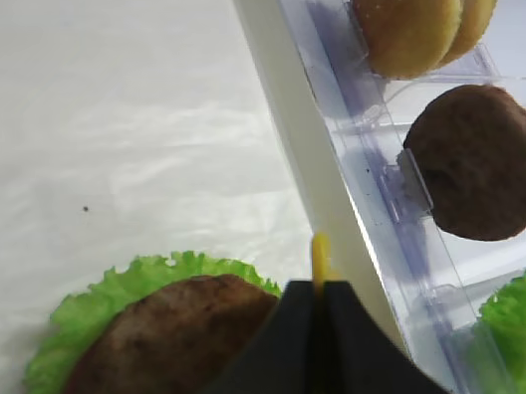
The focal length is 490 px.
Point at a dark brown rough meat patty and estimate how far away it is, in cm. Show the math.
Pixel: (481, 151)
Opposite edges: (455, 89), (514, 234)
Apparent size = √((514 - 455)² + (234 - 89)²) = 157 px
Real size ≈ 8.8 cm
Distance = focal length · real size / apparent size = 490 · 8.8 / 157 = 27.5 cm
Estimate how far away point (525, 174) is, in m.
0.256
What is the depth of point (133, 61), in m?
0.250
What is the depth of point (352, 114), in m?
0.326
